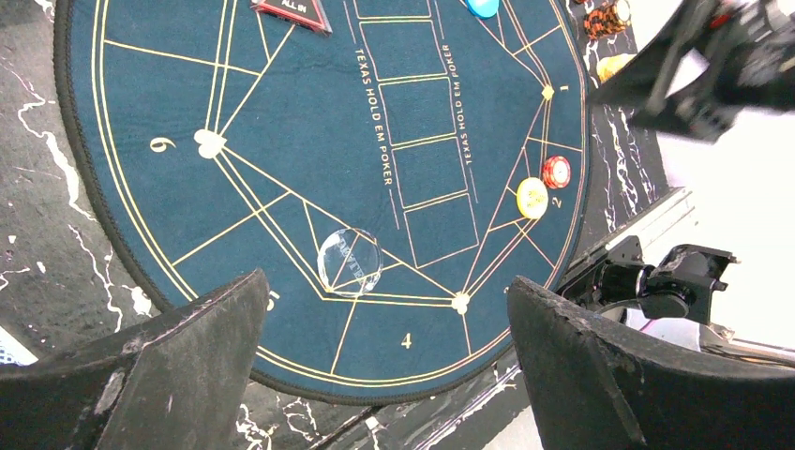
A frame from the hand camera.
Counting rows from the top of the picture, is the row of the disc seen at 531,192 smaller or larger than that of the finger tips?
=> The row number is smaller for the disc seen at 531,192.
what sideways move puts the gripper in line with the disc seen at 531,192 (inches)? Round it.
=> It's 7 in to the right.
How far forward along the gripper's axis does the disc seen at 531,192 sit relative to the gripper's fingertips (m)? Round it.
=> I'd say 0.27 m.
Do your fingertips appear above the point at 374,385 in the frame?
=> Yes.
